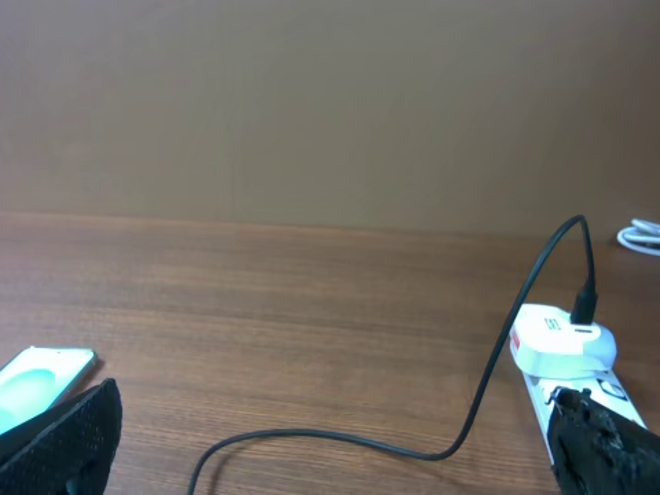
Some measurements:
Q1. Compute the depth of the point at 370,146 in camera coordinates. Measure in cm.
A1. About 59.6 cm

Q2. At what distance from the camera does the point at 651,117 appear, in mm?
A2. About 541 mm

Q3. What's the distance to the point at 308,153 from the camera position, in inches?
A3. About 24.0 in

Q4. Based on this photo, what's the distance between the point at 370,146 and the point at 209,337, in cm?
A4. About 32.9 cm

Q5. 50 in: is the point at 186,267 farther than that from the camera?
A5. No

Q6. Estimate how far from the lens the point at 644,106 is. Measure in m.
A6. About 0.537 m

